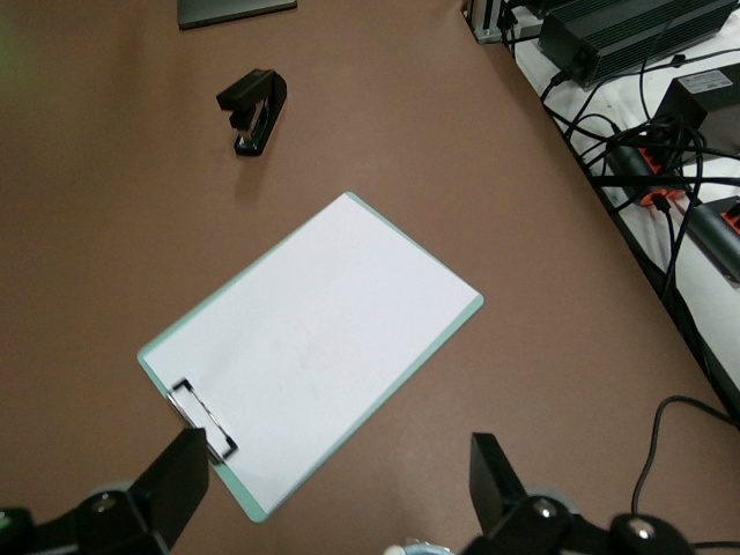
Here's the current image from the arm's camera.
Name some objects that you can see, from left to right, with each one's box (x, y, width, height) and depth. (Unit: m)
- green clipboard: [139, 193, 344, 330], 0.454 m
- black stapler: [216, 69, 71, 87], 0.582 m
- black power supply: [540, 0, 198, 88], 0.596 m
- black power supply: [656, 64, 84, 90], 0.498 m

